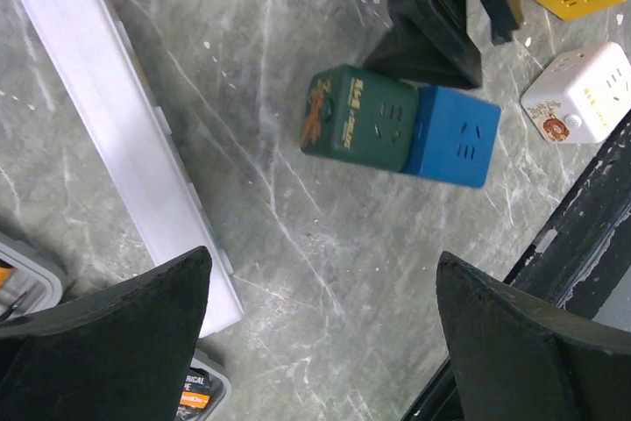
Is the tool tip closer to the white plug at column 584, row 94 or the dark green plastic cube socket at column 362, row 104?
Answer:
The dark green plastic cube socket
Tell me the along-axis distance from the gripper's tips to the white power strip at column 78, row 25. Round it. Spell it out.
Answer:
Eight centimetres
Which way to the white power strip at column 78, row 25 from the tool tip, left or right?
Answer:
Left
